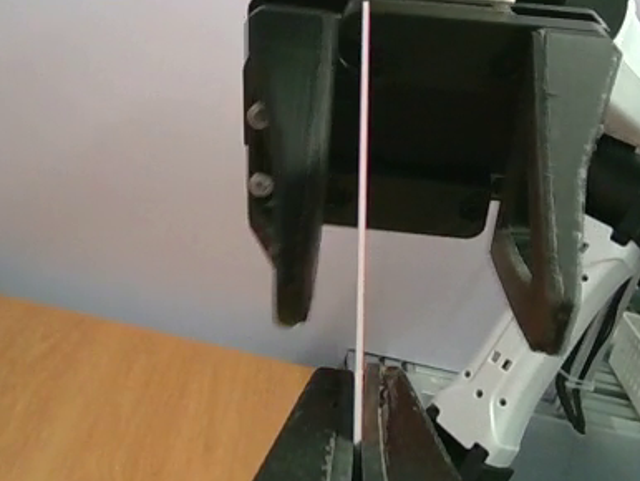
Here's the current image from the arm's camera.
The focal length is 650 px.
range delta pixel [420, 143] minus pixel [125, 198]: -56 centimeters.
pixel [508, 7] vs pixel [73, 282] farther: Pixel [73, 282].
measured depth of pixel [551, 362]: 47 centimeters.
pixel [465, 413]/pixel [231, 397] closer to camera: Pixel [465, 413].
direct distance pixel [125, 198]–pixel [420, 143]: 61 centimeters.
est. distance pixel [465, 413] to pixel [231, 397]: 30 centimeters.
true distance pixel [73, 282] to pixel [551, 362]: 55 centimeters.
